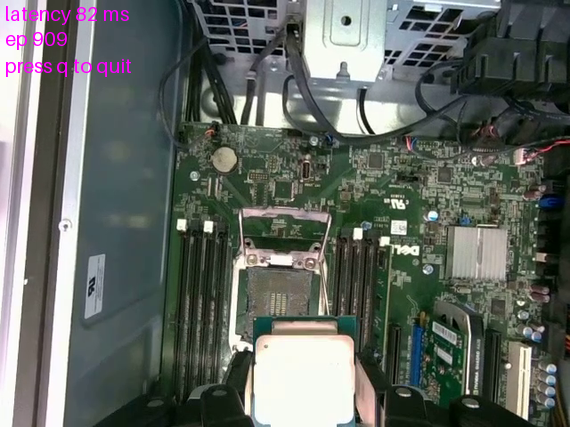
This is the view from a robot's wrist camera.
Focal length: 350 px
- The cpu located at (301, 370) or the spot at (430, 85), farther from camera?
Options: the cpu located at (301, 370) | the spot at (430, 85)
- the spot at (430, 85)
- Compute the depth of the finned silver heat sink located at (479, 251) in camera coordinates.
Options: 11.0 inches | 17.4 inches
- 11.0 inches
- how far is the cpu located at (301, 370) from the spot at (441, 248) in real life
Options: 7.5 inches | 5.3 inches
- 7.5 inches
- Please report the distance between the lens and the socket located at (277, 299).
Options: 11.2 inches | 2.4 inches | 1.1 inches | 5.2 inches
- 11.2 inches
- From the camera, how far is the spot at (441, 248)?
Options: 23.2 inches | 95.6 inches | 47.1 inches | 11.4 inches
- 11.4 inches
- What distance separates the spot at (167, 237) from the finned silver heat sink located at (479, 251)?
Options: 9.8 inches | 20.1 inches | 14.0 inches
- 9.8 inches
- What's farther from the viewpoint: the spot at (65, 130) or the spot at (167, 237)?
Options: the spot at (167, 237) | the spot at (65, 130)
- the spot at (167, 237)
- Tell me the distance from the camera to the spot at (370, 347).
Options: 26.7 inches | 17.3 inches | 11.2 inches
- 11.2 inches
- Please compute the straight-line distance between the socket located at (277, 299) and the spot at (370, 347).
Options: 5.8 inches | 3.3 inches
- 3.3 inches
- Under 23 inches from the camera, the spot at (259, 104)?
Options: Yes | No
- Yes
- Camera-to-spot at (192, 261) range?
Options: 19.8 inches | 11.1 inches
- 11.1 inches
